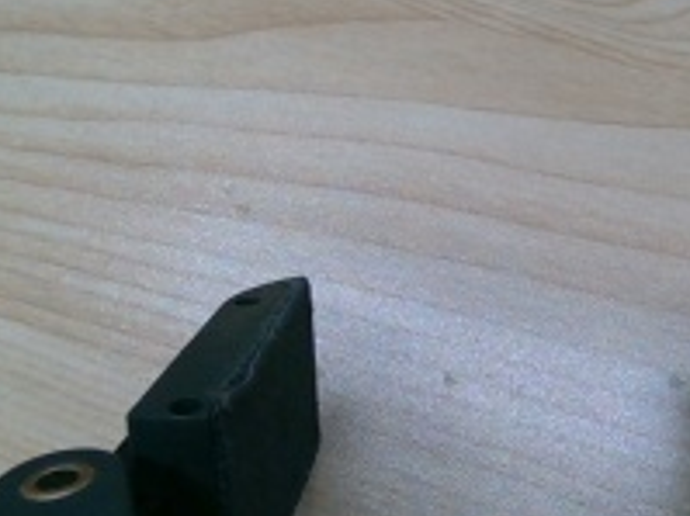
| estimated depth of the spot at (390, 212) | 126 millimeters |
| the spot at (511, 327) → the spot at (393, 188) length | 33 millimeters |
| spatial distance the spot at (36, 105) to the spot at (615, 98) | 106 millimeters |
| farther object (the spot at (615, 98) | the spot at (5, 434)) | the spot at (615, 98) |
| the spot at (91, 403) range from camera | 115 millimeters |
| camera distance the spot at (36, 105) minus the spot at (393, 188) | 21 millimeters |
